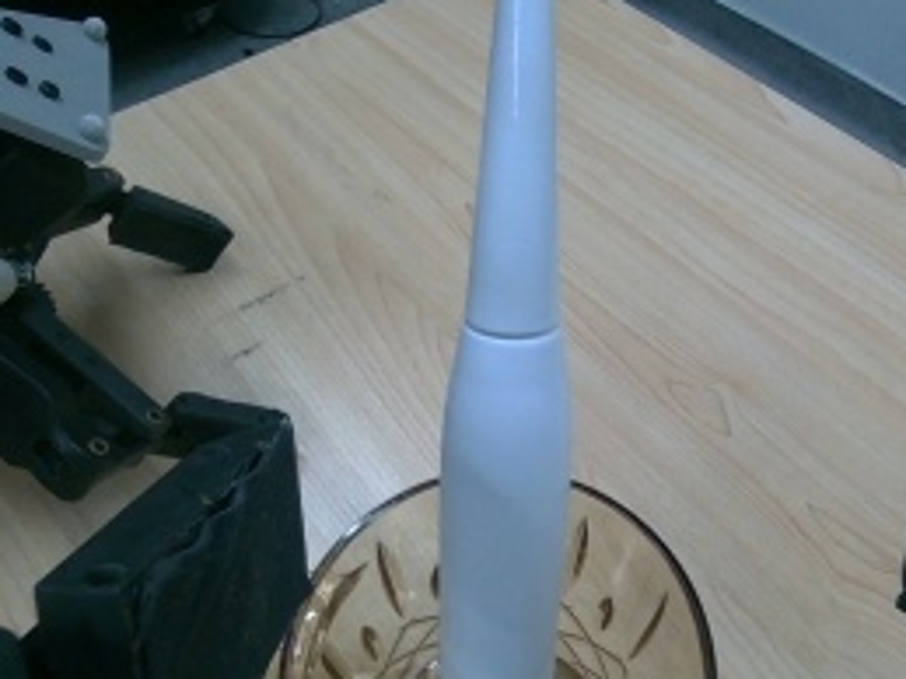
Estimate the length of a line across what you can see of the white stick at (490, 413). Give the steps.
Real size ≈ 2.1 cm
Edges: (446, 413), (568, 413)
Apparent size = 568 − 446 = 122 px
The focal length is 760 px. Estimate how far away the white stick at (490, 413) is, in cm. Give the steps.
Distance = focal length × real size ÷ apparent size = 760 × 2.1 ÷ 122 = 13.1 cm
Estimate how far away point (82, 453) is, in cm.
20.1
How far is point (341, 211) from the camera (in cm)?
33.6
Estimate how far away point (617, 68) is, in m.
0.404
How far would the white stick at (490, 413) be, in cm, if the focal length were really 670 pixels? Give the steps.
Distance = focal length × real size ÷ apparent size = 670 × 2.1 ÷ 122 = 11.5 cm
